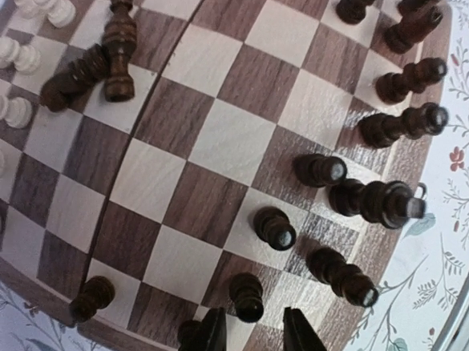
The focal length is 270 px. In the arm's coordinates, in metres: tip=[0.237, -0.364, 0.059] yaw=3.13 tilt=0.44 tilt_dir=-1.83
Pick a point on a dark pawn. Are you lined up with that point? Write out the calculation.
Dark pawn: pixel (246, 291)
Going straight down, the gripper lands at: (254, 316)
Offset right in the picture ~ -0.002 m
Offset up in the picture ~ 0.007 m
Picture right, in the arm's axes = (cos(yaw), sin(yaw)) = (cos(3.13), sin(3.13)) = (-1.000, 0.012)
Picture up, in the arm's axes = (-sin(yaw), cos(yaw)) = (-0.012, -1.000)
Move = offset right * picture right + offset up * picture up = -0.002 * (-1.000, 0.012) + 0.007 * (-0.012, -1.000) = (0.002, -0.007) m
Target = tip + move = (0.237, -0.364) + (0.002, -0.007) = (0.239, -0.371) m
Length of the move = sqrt(0.002**2 + (-0.007)**2) = 0.007 m
Lined up (within 0.02 m)? 0.007 < 0.02, so yes
